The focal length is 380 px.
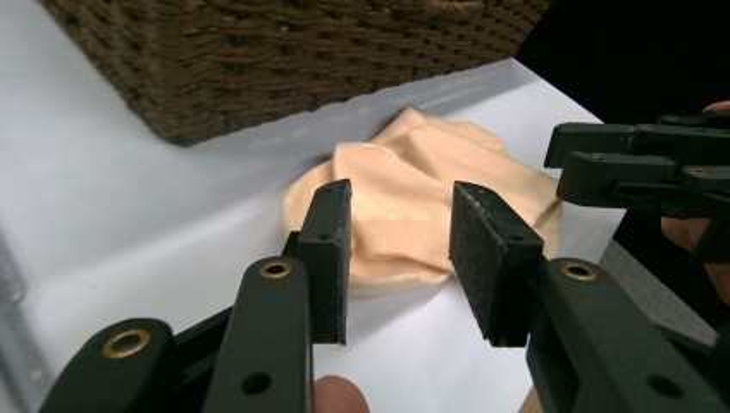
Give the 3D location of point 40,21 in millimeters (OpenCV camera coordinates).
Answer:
(-162, -93, 187)

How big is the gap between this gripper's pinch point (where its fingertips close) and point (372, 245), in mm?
44

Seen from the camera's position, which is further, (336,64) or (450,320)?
(336,64)

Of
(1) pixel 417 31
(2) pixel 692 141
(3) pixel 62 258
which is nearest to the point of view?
(3) pixel 62 258

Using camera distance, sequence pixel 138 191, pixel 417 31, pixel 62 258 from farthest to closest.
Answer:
pixel 417 31, pixel 138 191, pixel 62 258

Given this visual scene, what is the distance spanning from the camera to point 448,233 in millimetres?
174

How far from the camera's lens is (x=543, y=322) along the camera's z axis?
7.1 cm

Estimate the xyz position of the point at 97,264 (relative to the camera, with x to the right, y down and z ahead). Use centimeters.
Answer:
(-8.9, 1.9, 12.3)

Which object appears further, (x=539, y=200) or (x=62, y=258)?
(x=539, y=200)

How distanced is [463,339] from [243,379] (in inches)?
4.91

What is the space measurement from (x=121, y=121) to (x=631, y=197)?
0.223 metres

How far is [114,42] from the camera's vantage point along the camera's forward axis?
15.7cm

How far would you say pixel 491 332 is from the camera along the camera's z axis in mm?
82

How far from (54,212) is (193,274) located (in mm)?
52

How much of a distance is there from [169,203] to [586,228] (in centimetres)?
24.4

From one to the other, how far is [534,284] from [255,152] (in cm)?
14.4

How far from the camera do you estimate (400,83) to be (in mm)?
274

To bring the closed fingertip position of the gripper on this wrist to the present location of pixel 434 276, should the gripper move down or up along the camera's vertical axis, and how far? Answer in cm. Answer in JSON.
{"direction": "down", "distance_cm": 2.8}

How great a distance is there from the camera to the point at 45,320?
0.108 metres

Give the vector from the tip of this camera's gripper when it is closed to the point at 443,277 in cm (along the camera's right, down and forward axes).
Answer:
(2.4, 2.9, 5.1)

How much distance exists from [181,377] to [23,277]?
0.089 m

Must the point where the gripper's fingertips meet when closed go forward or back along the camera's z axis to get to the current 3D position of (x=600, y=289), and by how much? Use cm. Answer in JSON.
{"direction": "back", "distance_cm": 4.6}

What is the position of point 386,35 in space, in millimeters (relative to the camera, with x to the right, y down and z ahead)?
(13, -102, 223)

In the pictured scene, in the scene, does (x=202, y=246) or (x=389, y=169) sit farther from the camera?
(x=389, y=169)

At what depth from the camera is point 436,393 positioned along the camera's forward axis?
137mm

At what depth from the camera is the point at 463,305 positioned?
0.167 metres

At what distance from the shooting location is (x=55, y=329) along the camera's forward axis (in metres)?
0.107
